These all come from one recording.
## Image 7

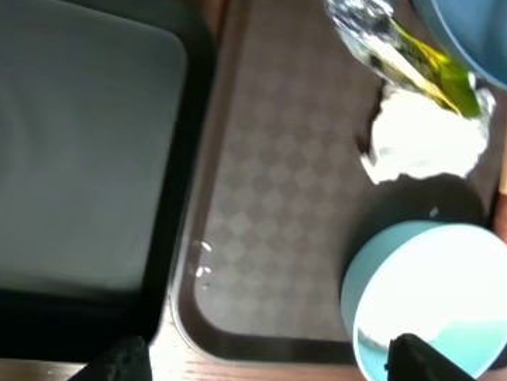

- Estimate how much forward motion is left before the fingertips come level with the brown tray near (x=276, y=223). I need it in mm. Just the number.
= 180
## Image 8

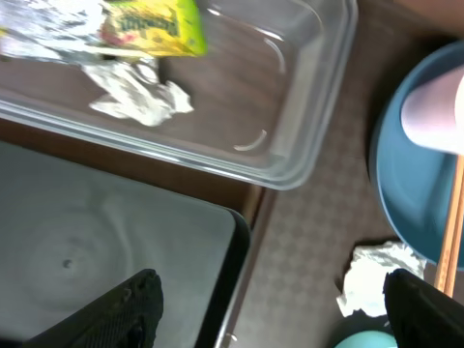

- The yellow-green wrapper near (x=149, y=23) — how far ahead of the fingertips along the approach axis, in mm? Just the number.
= 174
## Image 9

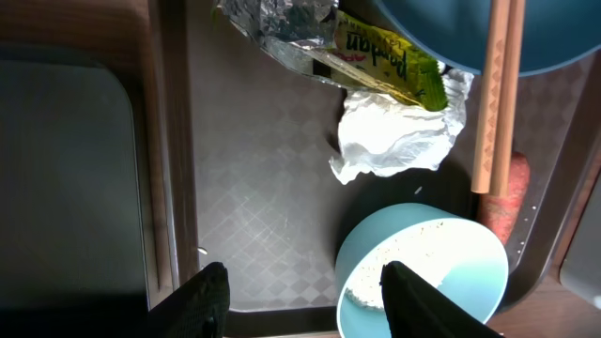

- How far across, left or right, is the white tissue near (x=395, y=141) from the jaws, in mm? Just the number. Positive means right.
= 53
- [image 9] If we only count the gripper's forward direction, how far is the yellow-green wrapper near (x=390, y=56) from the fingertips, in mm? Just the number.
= 106
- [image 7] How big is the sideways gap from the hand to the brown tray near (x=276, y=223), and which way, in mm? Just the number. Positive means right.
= 7
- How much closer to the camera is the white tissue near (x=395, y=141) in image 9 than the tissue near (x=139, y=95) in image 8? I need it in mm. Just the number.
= 54
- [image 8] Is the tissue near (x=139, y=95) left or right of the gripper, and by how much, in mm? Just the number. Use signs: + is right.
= -96
